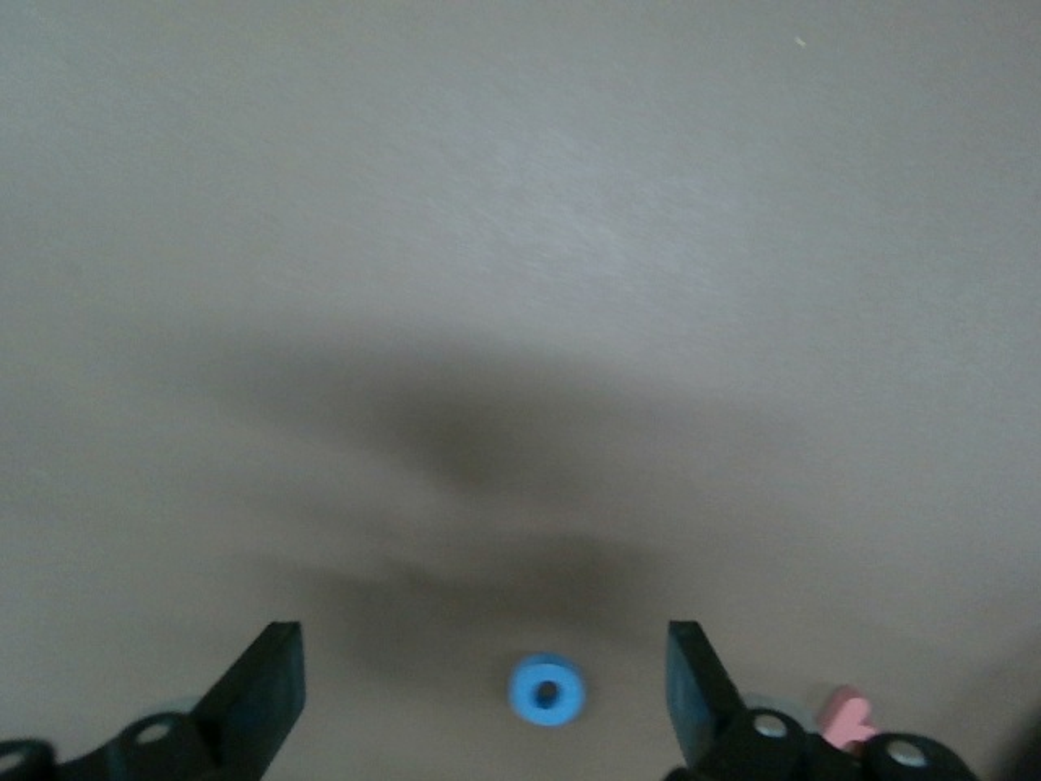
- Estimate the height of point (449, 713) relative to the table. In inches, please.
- roughly 0.0 inches
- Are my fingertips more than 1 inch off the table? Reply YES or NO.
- YES
